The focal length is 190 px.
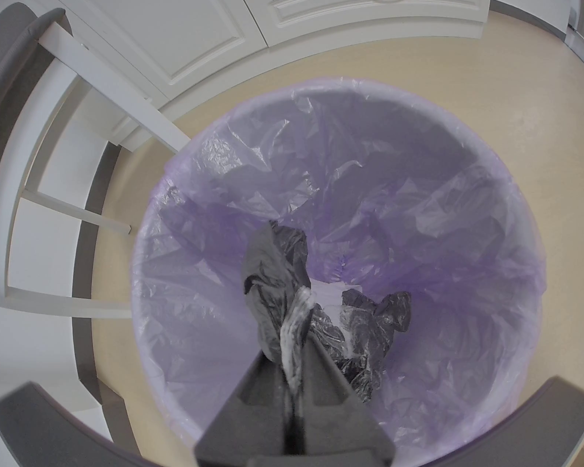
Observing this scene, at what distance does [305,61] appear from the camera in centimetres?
48.8

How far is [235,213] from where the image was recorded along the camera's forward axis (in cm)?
16.7

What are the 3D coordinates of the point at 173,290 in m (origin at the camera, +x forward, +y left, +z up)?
(0.131, 0.092, -0.044)

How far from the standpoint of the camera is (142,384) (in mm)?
376

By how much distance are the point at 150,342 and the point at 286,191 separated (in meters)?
0.157

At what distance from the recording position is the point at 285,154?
13.7 cm

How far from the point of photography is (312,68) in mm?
465

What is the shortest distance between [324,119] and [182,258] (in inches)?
5.84

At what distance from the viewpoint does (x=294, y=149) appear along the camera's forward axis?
5.27 inches

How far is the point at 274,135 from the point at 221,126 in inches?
1.50

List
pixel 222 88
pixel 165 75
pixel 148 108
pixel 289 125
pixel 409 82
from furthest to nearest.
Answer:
1. pixel 222 88
2. pixel 165 75
3. pixel 409 82
4. pixel 148 108
5. pixel 289 125

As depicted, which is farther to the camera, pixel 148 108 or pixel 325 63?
pixel 325 63

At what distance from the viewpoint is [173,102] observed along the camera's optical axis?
562 mm

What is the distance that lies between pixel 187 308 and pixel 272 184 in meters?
0.123

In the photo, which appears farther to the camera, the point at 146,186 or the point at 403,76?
the point at 146,186

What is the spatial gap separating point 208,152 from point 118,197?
90.8 cm

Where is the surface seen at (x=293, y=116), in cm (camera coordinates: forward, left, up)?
(11.4, -0.1, 7.7)

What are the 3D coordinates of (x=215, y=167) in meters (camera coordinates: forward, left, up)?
(0.135, 0.058, 0.050)

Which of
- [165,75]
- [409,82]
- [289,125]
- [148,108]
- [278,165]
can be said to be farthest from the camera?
[165,75]

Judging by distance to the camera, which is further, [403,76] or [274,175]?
[403,76]

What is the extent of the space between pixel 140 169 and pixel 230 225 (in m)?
0.787

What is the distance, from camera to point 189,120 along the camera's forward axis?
60.2cm

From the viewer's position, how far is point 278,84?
0.489 m
